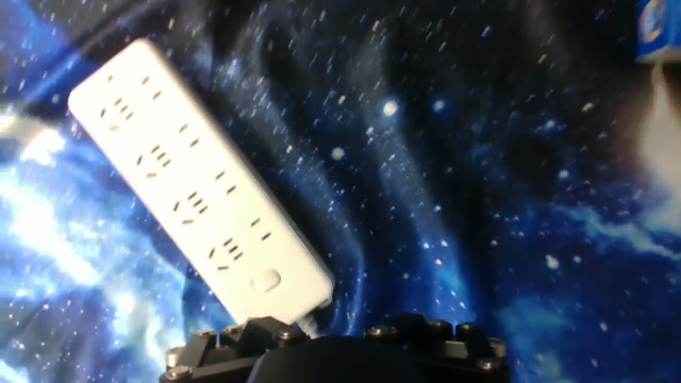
lens-to-small pale button at (x=266, y=281) distance (mm) ... 347
distance from camera to the surface at (x=514, y=307) (mm) ... 371
the strip at (x=192, y=180) z-depth (mm) ... 344
distance the strip at (x=192, y=180) to the small pale button at (x=266, y=281) (mm) ... 90
distance the surface at (x=392, y=127) to the surface at (x=362, y=90) (mm) ... 35
the surface at (x=392, y=127) distance from lens (mm) ... 359
depth at the surface at (x=180, y=240) (mm) ... 348
the surface at (x=616, y=335) distance from viewpoint (mm) ... 370
